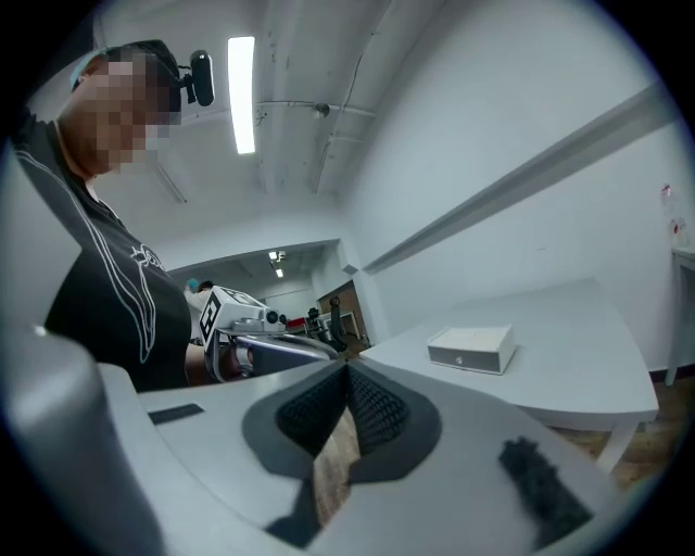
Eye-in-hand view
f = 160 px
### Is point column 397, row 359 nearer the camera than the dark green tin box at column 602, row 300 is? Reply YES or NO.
I don't see the dark green tin box anywhere in the frame.

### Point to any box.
column 472, row 350

